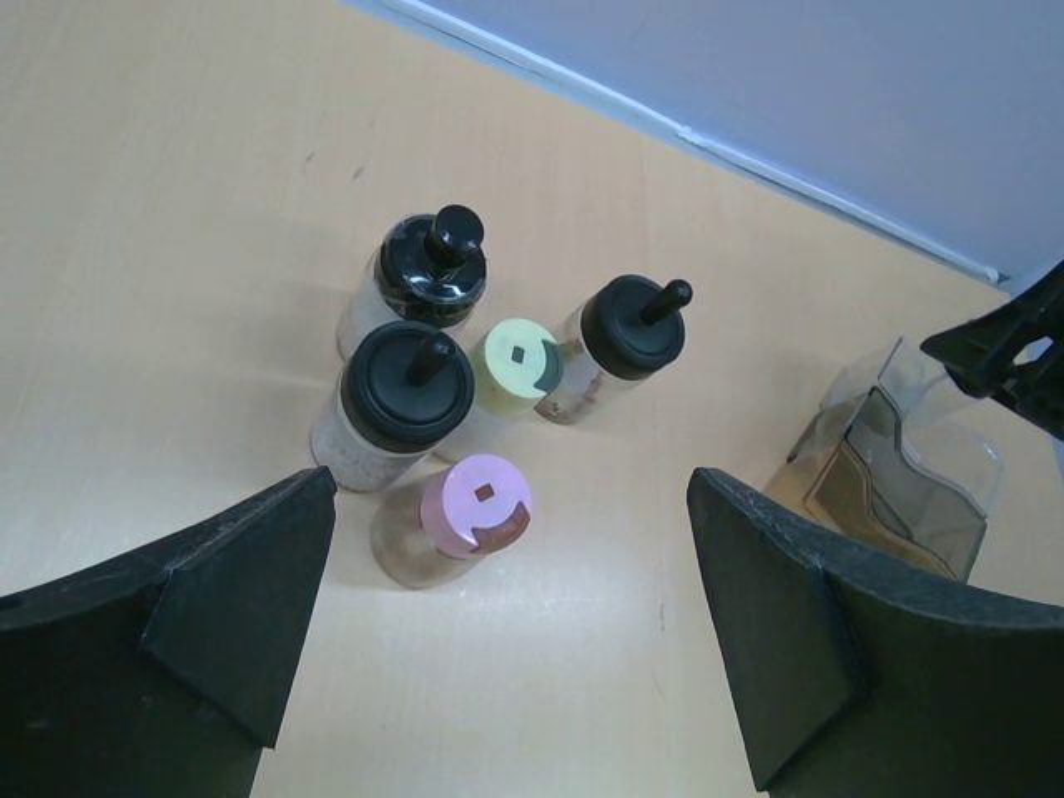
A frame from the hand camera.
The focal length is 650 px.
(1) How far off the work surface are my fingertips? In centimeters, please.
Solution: To bring its tips level with the work surface, the hand must descend 25.6 centimetres.
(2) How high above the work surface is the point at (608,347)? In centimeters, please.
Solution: The point at (608,347) is 10.2 centimetres above the work surface.
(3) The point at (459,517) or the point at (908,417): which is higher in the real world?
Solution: The one that's higher is the point at (459,517).
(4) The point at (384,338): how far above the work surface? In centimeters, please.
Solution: Relative to the work surface, the height of the point at (384,338) is 10.9 centimetres.
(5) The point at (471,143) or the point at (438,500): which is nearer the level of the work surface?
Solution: Of the point at (471,143) and the point at (438,500), the point at (471,143) is lower.
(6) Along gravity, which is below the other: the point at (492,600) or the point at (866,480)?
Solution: The one that's lower is the point at (492,600).
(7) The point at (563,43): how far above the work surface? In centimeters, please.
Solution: The point at (563,43) is 1.9 centimetres above the work surface.
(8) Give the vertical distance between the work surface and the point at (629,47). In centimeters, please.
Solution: Relative to the work surface, the height of the point at (629,47) is 4.3 centimetres.
